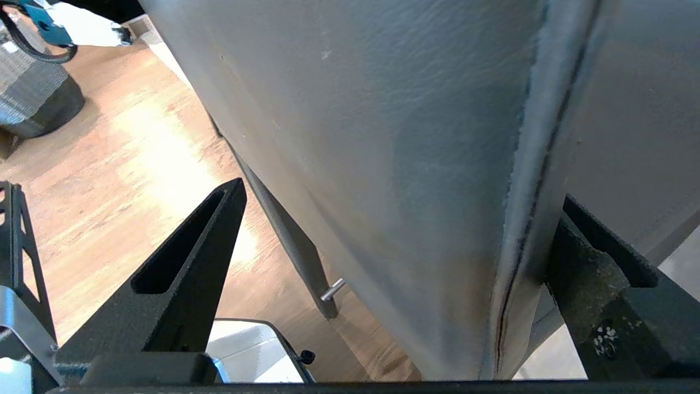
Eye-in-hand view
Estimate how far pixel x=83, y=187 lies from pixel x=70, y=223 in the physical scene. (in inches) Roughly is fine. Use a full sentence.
Pixel x=70, y=223 and pixel x=83, y=187 are 7 inches apart.
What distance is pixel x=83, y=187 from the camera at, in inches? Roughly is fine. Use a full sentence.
The z-distance from the camera to pixel x=83, y=187 is 50 inches.
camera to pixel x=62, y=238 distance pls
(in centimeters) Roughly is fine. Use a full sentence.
Looking through the camera, pixel x=62, y=238 is about 112 centimeters away.
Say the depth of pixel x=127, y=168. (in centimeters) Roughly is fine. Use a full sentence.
Pixel x=127, y=168 appears at a camera distance of 129 centimeters.
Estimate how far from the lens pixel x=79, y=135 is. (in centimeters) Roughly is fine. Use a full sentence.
The depth of pixel x=79, y=135 is 150 centimeters.
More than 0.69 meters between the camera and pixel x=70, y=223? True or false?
True.
